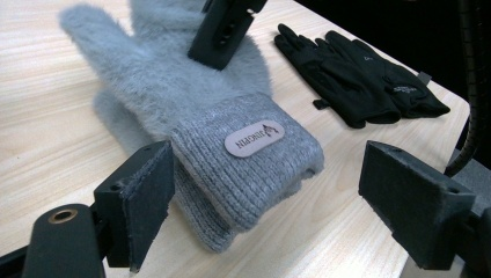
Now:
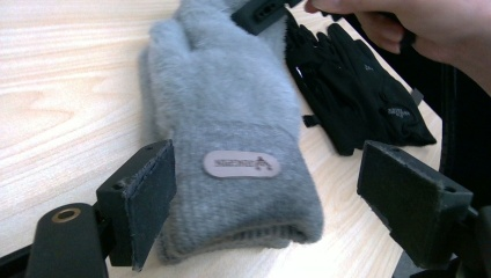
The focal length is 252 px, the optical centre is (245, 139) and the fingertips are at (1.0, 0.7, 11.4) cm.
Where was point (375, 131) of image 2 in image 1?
[383, 104]
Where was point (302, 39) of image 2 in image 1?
[302, 44]
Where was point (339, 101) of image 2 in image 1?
[345, 86]
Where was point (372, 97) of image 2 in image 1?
[376, 81]
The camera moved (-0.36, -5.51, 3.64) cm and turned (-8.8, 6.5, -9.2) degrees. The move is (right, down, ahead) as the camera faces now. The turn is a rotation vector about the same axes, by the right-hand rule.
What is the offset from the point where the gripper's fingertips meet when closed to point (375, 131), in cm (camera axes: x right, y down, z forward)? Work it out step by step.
Same point in image 1: (383, 104)
Lens distortion: small
Without the rotation = (383, 104) rotated by (8.8, -6.5, 9.2) degrees = (358, 87)
Parallax in y = 87 - 131 = -44 px
Pixels from centre = 87 - 139 = -52 px
Depth = (focal length * move down - pixels from centre * move ahead) / parallax = (252 * (-5.51) - (-52) * 3.64) / (-44) = (-1388.52 - (-189.28)) / (-44) = -1199.24 / (-44) = 27.3 cm
Right of the camera = (x - centre x) * depth / focal length = (375 - 245) * 27.3 / 252 = 14.1 cm
Down from the camera = (y - centre y) * depth / focal length = (131 - 139) * 27.3 / 252 = -0.9 cm
Offset = (right, down, depth) - fingertips = (14.1, -0.9, 27.3) - (1.0, 0.7, 11.4) = (13.1, -1.6, 15.9) cm
Between the fingers? no
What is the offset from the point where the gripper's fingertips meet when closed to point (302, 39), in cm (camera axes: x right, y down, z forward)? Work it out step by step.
Same point in image 1: (302, 44)
Lens distortion: small
Without the rotation = (302, 44) rotated by (8.8, -6.5, 9.2) degrees = (294, 9)
Parallax in y = 9 - 39 = -30 px
Pixels from centre = 9 - 139 = -130 px
Depth = (focal length * move down - pixels from centre * move ahead) / parallax = (252 * (-5.51) - (-130) * 3.64) / (-30) = (-1388.52 - (-473.2)) / (-30) = -915.32 / (-30) = 30.5 cm
Right of the camera = (x - centre x) * depth / focal length = (302 - 245) * 30.5 / 252 = 6.9 cm
Down from the camera = (y - centre y) * depth / focal length = (39 - 139) * 30.5 / 252 = -12.1 cm
Offset = (right, down, depth) - fingertips = (6.9, -12.1, 30.5) - (1.0, 0.7, 11.4) = (5.9, -12.8, 19.1) cm
Between the fingers? no
